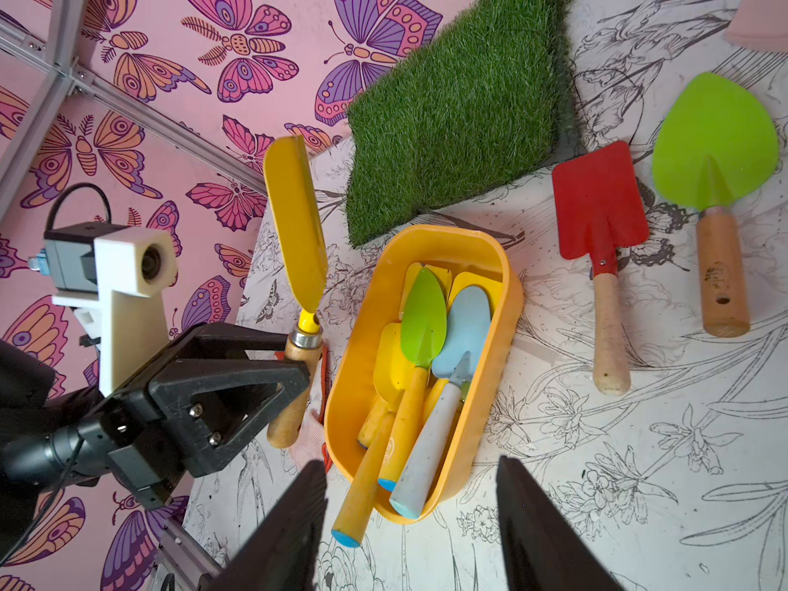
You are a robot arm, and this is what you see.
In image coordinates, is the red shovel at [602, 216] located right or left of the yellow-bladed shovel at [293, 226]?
Right
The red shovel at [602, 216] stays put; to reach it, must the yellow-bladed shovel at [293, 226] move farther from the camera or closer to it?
Farther
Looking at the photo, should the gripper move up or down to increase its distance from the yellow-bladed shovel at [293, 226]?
Down
